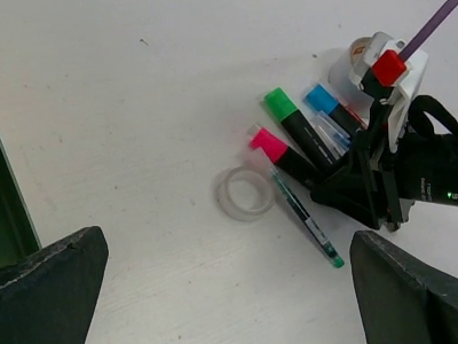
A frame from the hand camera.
Check the distance from my fingertips to the blue-capped marker at pixel x=317, y=98. Report lengths in millimeters. Roughly is fine. Just the number.
Answer:
380
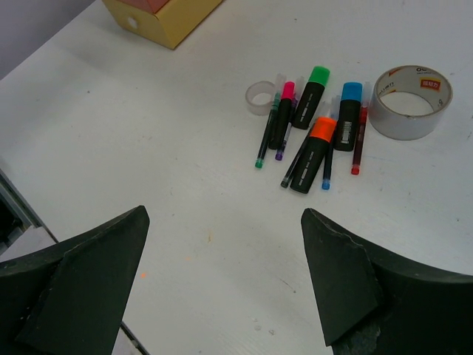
Check the distance from my fingertips to the grey tape roll at pixel x=423, y=81. Report lengths in millimeters. Roughly is fine. Just the number.
Answer:
360
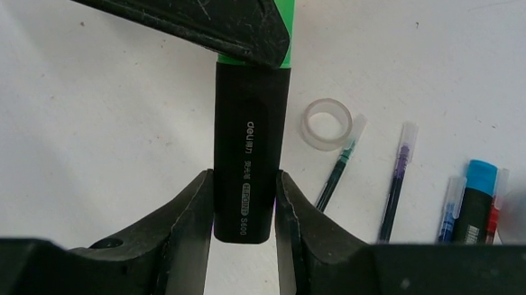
Check the distance from my fingertips to the green-capped marker at pixel x=251, y=93. Report lengths in millimeters. Roughly is fine. Just the number.
Answer:
39
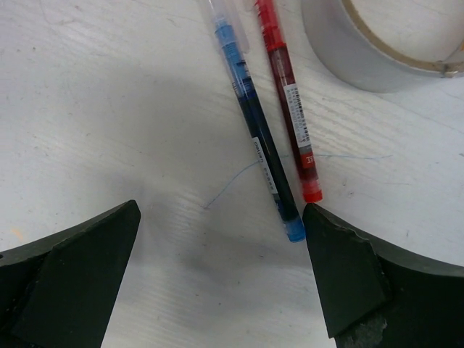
Check the distance from my fingertips to the thin blue-ink pen at pixel x=228, y=29. Report lengths in millimeters. Roughly is fine. Just the number.
Answer:
89
